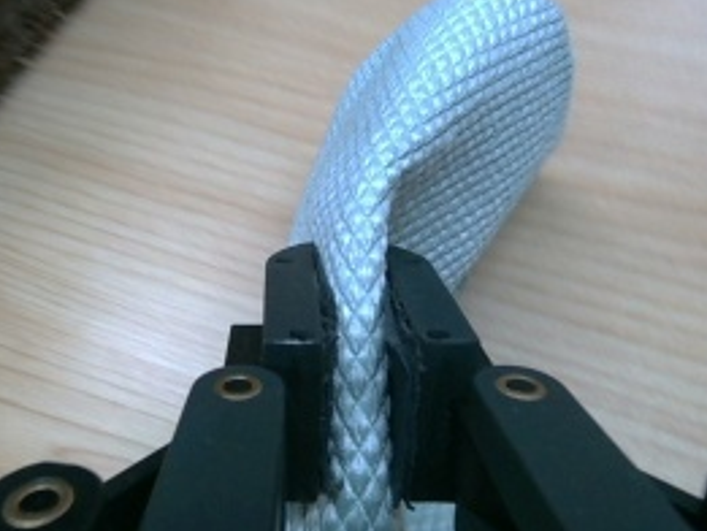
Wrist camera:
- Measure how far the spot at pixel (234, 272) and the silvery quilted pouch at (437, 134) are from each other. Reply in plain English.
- Measured point to point, the spot at pixel (234, 272) and the silvery quilted pouch at (437, 134) are 0.078 meters apart.
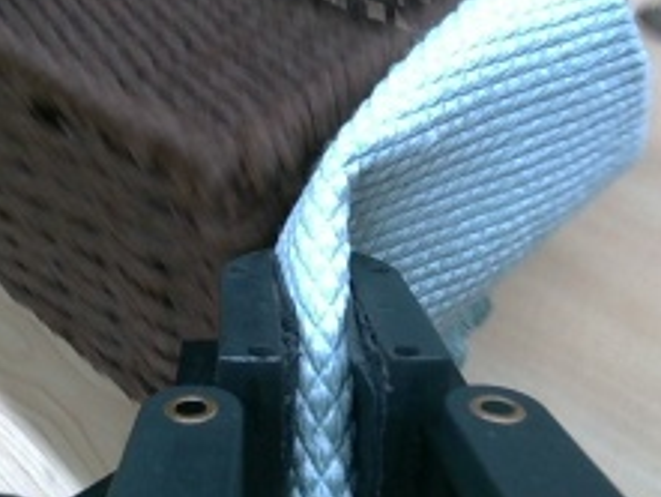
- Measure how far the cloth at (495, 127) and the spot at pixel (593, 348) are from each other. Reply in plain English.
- Measured point to point, the cloth at (495, 127) and the spot at pixel (593, 348) are 0.147 meters apart.
